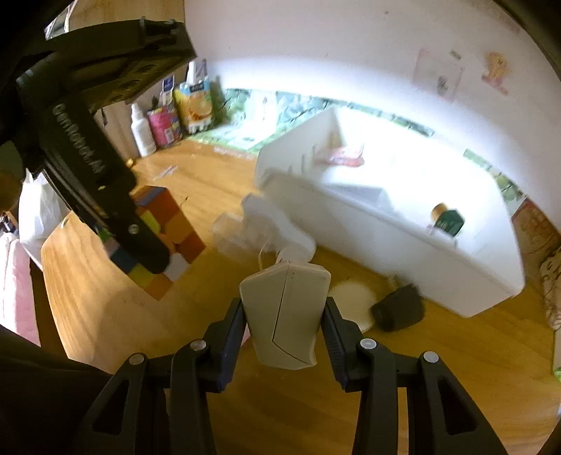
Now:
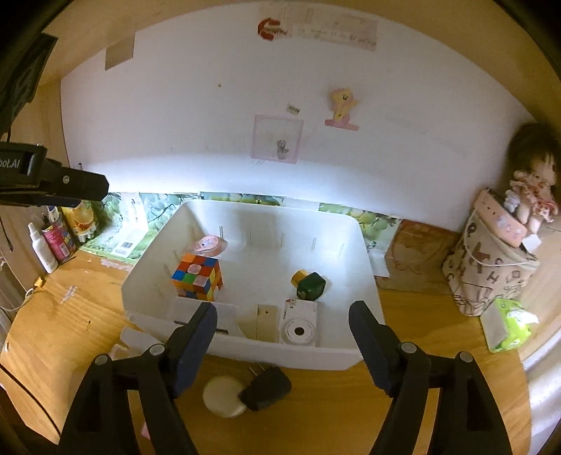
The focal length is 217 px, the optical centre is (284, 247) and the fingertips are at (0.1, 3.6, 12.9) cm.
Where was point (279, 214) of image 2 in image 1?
[428, 145]
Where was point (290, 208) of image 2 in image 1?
[440, 143]
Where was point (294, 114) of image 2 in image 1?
[456, 59]
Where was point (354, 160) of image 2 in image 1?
[501, 121]
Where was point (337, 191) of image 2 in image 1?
[483, 143]
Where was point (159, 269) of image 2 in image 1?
[298, 155]
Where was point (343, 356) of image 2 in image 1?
[492, 280]
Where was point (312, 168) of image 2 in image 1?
[466, 113]
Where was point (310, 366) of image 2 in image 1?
[445, 295]
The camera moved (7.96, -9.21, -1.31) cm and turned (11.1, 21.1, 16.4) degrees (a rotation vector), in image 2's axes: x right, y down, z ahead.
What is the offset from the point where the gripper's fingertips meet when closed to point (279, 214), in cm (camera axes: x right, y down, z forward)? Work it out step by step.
In image 1: (428, 145)
Lens distortion: too large to triangulate
Depth by eye ≈ 37.2 cm
Right of the camera = (x − centre x) × depth ÷ focal length = (279 − 284) × 37.2 ÷ 217 = -0.9 cm
Down from the camera = (y − centre y) × depth ÷ focal length = (214 − 247) × 37.2 ÷ 217 = -5.7 cm
From the fingertips = (right, down, depth) − fingertips = (-0.9, -5.7, 37.2) − (0.1, 3.6, 12.9) = (-1.0, -9.3, 24.3) cm
If I closed now, would that point be between the fingertips? no
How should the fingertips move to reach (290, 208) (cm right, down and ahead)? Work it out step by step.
In image 1: (440, 143)
Lens distortion: too large to triangulate
Depth by eye ≈ 36.4 cm
Right of the camera = (x − centre x) × depth ÷ focal length = (290 − 284) × 36.4 ÷ 217 = 1.0 cm
Down from the camera = (y − centre y) × depth ÷ focal length = (208 − 247) × 36.4 ÷ 217 = -6.5 cm
From the fingertips = (right, down, depth) − fingertips = (1.0, -6.5, 36.4) − (0.1, 3.6, 12.9) = (0.9, -10.1, 23.5) cm
If I closed now, would that point be between the fingertips? no
